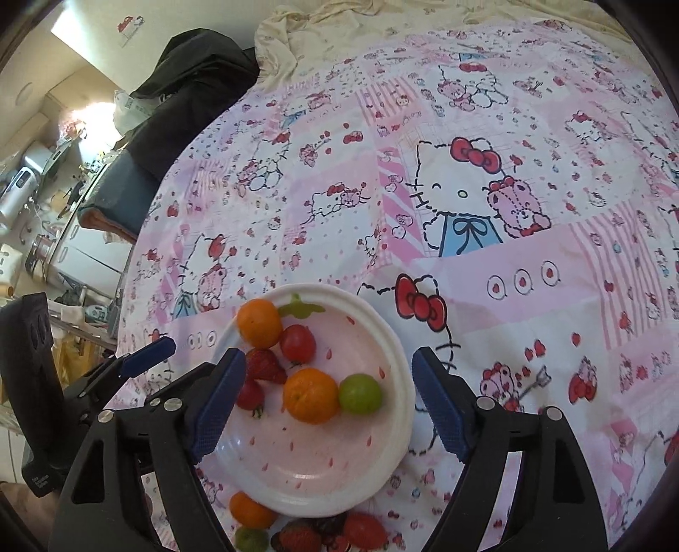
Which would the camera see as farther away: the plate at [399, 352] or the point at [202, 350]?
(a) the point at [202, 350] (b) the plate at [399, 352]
a

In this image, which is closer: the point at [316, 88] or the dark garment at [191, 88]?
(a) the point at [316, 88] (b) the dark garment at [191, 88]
a

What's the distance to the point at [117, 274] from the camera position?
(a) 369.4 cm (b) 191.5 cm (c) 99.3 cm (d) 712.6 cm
b

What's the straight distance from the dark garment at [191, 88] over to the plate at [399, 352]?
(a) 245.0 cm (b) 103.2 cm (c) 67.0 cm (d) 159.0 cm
b

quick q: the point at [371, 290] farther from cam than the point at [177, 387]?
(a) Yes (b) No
a

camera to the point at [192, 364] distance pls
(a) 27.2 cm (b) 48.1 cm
a

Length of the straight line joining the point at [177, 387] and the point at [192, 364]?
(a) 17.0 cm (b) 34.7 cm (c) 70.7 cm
a

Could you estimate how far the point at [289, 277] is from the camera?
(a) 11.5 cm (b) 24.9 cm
b

